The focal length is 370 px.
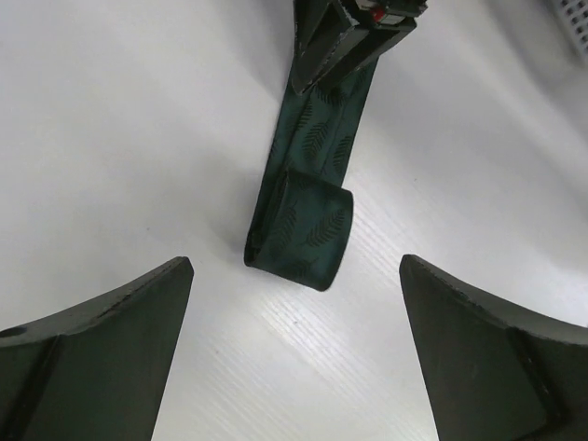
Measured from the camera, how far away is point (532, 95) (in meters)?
0.375

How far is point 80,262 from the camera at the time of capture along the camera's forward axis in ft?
0.915

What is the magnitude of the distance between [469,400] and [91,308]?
0.100 meters

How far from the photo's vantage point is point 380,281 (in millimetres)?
330

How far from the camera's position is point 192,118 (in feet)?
0.989

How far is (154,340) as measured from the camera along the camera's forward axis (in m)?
0.114

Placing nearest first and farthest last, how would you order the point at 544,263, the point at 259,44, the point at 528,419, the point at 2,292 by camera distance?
the point at 528,419 → the point at 2,292 → the point at 259,44 → the point at 544,263

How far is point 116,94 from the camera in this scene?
29.0 cm

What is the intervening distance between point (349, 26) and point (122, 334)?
8.56 inches

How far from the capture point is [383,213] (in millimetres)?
334

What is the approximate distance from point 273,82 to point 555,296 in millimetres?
356

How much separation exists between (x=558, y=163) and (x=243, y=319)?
1.180 feet

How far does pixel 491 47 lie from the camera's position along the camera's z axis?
367mm

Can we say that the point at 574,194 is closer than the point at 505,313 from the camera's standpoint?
No

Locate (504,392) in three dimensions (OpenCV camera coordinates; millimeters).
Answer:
(45, 37, 76)

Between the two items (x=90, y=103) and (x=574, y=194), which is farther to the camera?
(x=574, y=194)

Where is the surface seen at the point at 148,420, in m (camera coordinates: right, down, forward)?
(-0.044, 0.061, 0.110)

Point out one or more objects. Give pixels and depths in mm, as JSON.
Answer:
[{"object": "short coil", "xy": [309, 229], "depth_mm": 258}]
